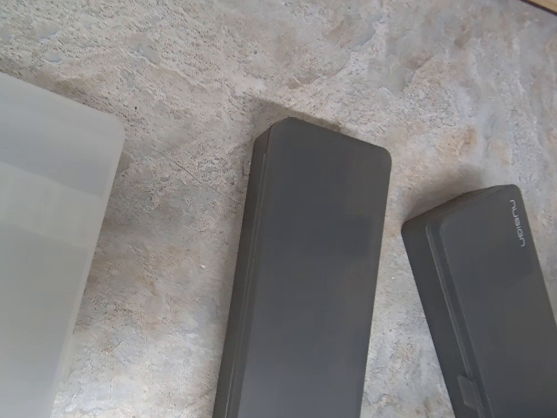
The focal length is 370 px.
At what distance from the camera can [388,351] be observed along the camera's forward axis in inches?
9.16

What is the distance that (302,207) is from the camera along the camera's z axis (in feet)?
0.599

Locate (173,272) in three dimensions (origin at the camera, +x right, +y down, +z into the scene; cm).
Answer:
(-5.1, 2.9, 17.3)

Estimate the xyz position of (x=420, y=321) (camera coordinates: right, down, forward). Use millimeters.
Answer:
(81, 64, 246)

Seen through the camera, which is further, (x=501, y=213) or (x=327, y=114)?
(x=501, y=213)

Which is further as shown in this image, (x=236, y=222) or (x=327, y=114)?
(x=327, y=114)

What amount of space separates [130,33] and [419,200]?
188 mm

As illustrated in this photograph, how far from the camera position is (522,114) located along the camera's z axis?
301 millimetres

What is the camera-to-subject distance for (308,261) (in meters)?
0.183

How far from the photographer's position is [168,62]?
179 millimetres

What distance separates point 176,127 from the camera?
0.586ft

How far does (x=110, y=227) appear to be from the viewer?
6.27 inches

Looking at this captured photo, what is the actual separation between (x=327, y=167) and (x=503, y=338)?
143 mm

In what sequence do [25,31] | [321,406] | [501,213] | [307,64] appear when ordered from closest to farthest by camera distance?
[25,31] → [321,406] → [307,64] → [501,213]

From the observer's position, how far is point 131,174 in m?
0.166

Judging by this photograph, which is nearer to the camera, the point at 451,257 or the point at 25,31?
the point at 25,31

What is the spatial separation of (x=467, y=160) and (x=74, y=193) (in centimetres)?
24.2

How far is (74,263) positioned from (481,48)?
28.3cm

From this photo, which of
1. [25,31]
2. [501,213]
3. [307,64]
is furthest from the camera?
[501,213]

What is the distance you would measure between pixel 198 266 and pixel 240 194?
4.1 centimetres

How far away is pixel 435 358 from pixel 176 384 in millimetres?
162

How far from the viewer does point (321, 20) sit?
225 millimetres

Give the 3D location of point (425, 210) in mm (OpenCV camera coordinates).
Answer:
(85, 2, 254)
